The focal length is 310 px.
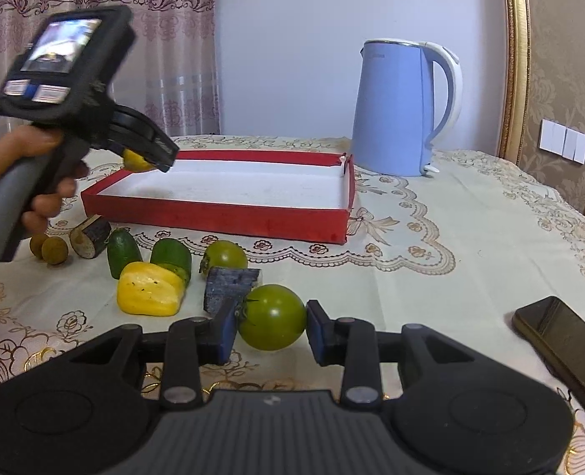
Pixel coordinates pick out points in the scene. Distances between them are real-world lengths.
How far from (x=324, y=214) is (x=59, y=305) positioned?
0.243m

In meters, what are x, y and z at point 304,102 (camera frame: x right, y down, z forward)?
(0.058, -0.569, 1.229)

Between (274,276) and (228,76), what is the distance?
4.416 ft

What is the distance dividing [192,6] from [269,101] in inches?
23.98

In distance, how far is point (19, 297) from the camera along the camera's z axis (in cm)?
19.1

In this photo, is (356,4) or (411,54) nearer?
(411,54)

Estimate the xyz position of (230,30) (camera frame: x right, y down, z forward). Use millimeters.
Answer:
(-273, -957, 1185)

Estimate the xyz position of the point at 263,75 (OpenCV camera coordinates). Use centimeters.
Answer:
(-12.0, -71.8, 124.3)

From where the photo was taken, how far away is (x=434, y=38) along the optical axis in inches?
32.18

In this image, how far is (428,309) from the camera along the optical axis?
8.52 inches

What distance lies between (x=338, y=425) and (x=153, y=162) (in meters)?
0.248

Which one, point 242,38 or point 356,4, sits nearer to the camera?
point 356,4

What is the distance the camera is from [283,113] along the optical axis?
4.227ft

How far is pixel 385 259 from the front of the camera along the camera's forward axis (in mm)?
276

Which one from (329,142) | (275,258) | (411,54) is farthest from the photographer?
(329,142)

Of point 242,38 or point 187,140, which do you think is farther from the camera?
point 242,38

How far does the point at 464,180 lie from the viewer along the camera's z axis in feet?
1.630

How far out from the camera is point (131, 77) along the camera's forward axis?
3.236 ft

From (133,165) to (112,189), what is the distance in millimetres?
129

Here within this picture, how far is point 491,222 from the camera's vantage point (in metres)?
0.353

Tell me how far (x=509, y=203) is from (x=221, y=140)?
1.983 ft

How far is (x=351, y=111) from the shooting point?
3.806 ft

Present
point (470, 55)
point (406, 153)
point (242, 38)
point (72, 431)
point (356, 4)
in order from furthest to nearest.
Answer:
point (242, 38)
point (356, 4)
point (470, 55)
point (406, 153)
point (72, 431)
